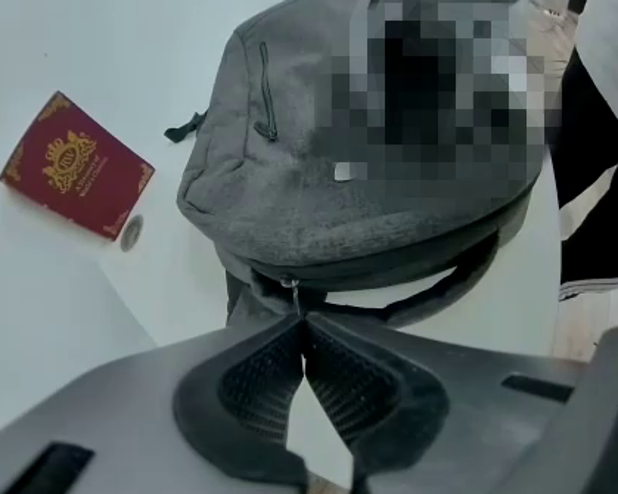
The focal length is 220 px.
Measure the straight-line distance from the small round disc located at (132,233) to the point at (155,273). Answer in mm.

about 119mm

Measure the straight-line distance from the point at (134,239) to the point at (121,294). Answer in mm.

about 90mm

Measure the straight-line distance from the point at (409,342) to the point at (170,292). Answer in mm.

about 266mm

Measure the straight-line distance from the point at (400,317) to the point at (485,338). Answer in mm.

about 62mm

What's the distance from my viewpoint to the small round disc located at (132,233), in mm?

about 318mm

